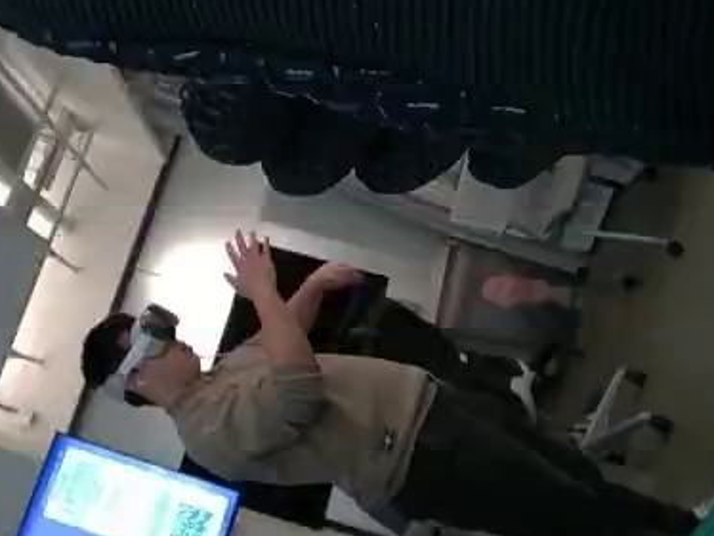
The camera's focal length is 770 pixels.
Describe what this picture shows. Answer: A tilted view of a room shows a person in a headset raising their hands near a lit screen and office chairs, with a dark ribbed gripper-like shape across the top.
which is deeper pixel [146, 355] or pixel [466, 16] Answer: Pixel [146, 355] sits farther back.
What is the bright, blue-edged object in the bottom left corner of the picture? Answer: It is a lit display screen.
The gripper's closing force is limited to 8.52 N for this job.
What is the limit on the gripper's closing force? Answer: The closing force is limited to 8.52 N.
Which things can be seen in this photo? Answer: In view are a person, a headset, a lit screen, a dark panel, chair bases with wheels, and a dark ribbed object along the top.
